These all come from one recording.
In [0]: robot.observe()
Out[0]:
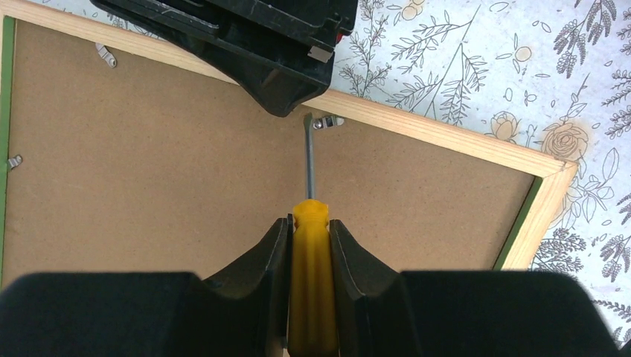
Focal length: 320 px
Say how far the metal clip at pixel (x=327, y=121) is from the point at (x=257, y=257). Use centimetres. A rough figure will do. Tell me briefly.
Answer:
About 14 centimetres.
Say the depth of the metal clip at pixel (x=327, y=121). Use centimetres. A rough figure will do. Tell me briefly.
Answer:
Roughly 22 centimetres.
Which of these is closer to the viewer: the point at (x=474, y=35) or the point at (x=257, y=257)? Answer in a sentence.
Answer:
Pretty sure it's the point at (x=257, y=257).
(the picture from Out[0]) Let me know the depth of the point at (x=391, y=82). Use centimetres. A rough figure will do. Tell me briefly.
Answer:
Around 22 centimetres.
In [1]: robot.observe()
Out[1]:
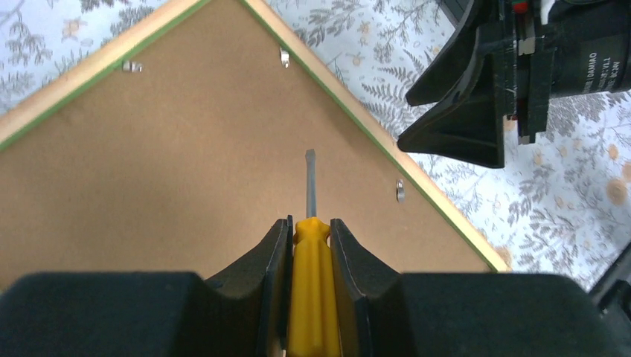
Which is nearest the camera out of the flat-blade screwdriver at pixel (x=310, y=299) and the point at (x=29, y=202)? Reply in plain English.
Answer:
The flat-blade screwdriver at pixel (x=310, y=299), by the look of it.
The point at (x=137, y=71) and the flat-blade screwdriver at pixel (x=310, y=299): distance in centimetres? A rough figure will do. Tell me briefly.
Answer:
Roughly 27 centimetres in a straight line.
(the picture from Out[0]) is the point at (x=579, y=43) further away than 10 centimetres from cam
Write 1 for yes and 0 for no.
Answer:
1
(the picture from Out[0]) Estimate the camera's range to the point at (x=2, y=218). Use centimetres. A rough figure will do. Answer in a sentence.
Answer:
That's 29 centimetres.
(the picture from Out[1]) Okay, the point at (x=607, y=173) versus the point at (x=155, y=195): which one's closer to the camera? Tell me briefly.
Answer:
The point at (x=155, y=195), I think.
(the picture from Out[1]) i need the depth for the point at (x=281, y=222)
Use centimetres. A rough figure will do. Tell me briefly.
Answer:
Depth: 14 centimetres.
